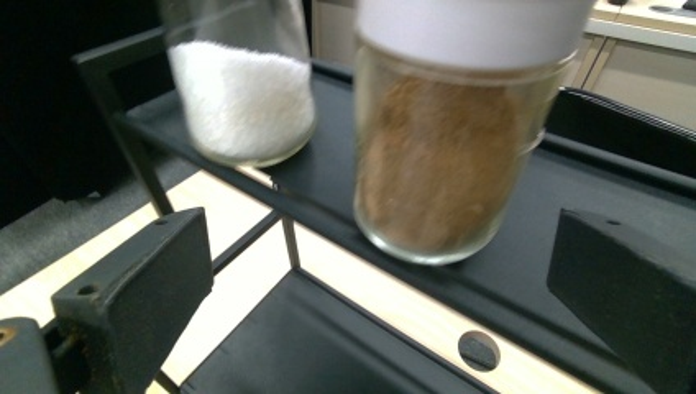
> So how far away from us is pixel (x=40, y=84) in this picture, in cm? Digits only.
103
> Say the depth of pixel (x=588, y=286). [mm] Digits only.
81
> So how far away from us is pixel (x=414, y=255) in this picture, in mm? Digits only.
139
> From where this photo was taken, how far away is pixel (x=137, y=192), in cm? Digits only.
139
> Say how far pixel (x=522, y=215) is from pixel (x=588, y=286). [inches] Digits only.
4
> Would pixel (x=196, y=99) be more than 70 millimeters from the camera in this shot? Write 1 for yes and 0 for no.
1
